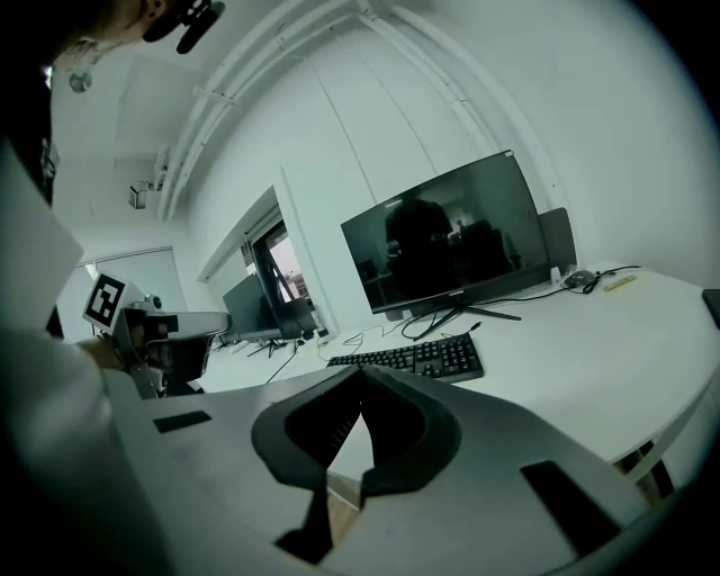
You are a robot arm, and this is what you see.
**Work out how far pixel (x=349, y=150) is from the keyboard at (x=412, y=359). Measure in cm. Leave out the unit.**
97.5

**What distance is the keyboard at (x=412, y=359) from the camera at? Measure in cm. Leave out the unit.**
39.6

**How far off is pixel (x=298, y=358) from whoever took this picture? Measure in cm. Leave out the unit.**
74.1

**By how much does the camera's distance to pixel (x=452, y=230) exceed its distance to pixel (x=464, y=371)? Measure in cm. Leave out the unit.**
16.4

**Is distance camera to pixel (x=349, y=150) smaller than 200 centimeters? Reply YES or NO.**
YES.

